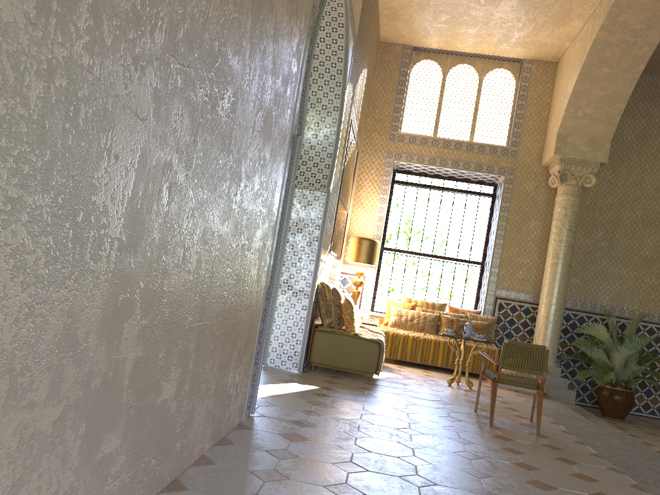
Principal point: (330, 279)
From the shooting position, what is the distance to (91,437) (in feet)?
8.96

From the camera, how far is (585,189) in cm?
1414

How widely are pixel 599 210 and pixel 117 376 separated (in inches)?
543

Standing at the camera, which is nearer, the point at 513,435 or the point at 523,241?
the point at 513,435

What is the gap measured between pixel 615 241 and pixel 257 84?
12189 millimetres

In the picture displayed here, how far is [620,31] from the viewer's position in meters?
11.2

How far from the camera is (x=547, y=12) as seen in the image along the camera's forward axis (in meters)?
12.0

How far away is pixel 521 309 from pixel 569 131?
171 inches

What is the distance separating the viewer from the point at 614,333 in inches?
510

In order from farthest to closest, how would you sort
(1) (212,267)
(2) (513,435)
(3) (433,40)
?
(3) (433,40)
(2) (513,435)
(1) (212,267)

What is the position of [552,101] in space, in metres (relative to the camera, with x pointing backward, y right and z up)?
(-14.11, 5.51, 4.40)

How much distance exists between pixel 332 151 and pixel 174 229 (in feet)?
22.1

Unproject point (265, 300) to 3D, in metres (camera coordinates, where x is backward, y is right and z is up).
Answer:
(-6.10, -0.69, -0.23)

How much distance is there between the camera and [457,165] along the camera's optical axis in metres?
14.5

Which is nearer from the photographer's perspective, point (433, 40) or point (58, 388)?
point (58, 388)

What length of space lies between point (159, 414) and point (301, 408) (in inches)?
141

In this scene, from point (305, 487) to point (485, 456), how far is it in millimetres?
2619

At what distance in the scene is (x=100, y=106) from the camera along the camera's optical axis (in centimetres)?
235

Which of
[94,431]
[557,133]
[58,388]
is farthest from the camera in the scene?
[557,133]

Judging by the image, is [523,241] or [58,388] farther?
[523,241]

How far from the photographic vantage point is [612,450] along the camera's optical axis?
7.54 metres

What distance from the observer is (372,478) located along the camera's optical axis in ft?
15.8

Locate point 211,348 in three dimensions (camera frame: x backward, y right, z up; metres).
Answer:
(-4.43, -0.92, -0.54)
